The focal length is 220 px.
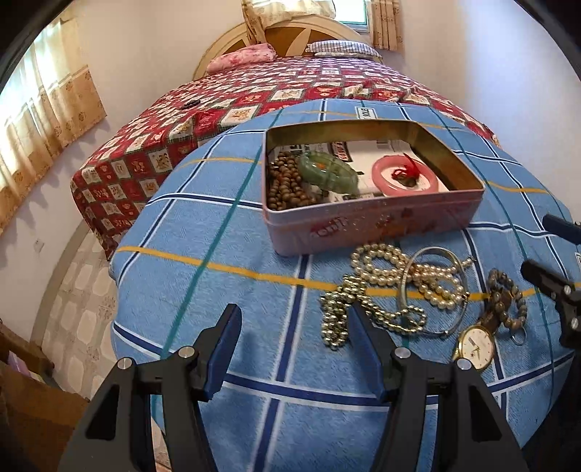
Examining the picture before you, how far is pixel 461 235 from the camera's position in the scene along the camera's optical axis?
16.9 centimetres

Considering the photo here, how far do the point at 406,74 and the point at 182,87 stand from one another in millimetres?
2095

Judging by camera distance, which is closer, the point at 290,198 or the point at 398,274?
the point at 398,274

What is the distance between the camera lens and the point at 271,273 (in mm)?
167

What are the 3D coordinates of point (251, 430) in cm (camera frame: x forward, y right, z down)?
(9.1, -2.3, 9.9)

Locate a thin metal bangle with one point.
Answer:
(454,287)

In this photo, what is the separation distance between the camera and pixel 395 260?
0.529 feet

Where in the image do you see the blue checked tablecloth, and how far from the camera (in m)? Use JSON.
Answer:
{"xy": [225, 232], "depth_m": 0.193}

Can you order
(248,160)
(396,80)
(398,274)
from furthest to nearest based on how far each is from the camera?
1. (396,80)
2. (248,160)
3. (398,274)

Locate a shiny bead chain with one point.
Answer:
[341, 312]

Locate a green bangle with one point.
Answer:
(329,171)

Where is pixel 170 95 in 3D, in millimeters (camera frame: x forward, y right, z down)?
(1075, -827, -1050)

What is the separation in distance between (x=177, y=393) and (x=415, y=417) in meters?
0.072

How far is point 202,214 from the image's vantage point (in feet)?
0.685

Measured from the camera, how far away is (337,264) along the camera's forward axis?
0.169m

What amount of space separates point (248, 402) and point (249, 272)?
3.71 inches

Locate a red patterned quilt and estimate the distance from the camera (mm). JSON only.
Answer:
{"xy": [254, 94], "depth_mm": 505}

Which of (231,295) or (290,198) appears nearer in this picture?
(231,295)

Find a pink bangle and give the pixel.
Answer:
(403, 176)

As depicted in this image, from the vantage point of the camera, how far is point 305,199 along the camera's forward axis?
7.50 inches

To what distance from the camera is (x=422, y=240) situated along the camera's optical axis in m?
0.172

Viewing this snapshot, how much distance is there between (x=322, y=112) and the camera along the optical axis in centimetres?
33.3

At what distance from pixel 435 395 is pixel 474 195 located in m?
0.158
